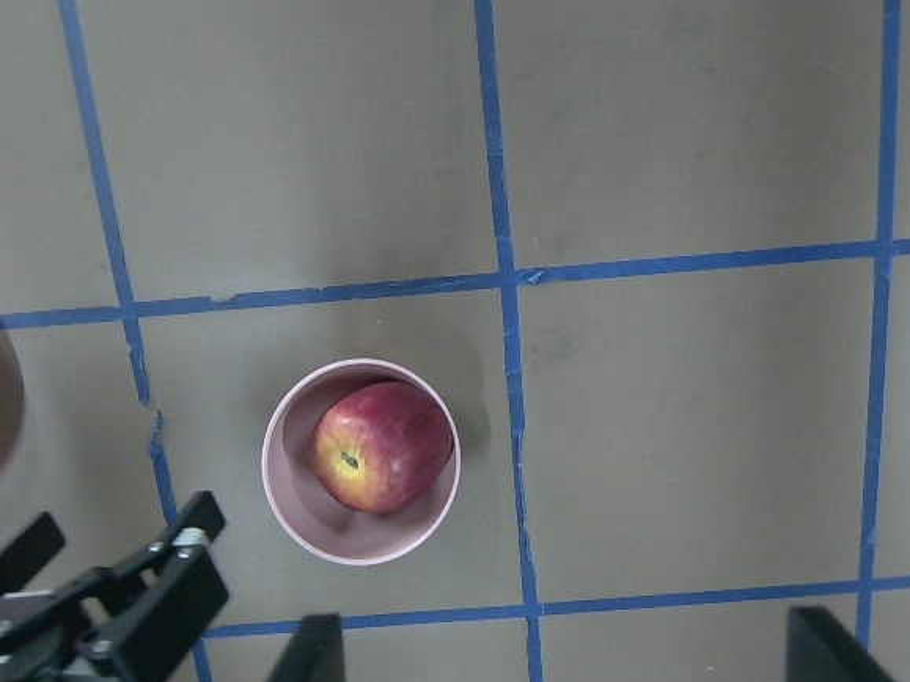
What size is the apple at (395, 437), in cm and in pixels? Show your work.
Actual span ≈ 8.6 cm
Edges: (320, 483), (442, 410)
Span in the image = sqrt((442 - 320)^2 + (483 - 410)^2) = 142 px
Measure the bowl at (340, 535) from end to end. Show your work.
Actual span ≈ 12.7 cm
Edges: (360, 359), (360, 564)
Span in the image = 564 - 359 = 205 px
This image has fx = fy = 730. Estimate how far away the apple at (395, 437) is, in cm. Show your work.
Depth = focal length * actual span / span in the image = 730 * 8.6 / 142 = 44.2 cm
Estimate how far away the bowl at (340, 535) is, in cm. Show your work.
Depth = focal length * actual span / span in the image = 730 * 12.7 / 205 = 45.2 cm
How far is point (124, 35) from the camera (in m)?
0.425
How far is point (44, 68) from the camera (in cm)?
42.9
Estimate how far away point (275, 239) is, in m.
0.455
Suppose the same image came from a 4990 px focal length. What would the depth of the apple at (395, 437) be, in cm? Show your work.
Depth = focal length * actual span / span in the image = 4990 * 8.6 / 142 = 302.2 cm
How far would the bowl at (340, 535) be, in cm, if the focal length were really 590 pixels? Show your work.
Depth = focal length * actual span / span in the image = 590 * 12.7 / 205 = 36.6 cm
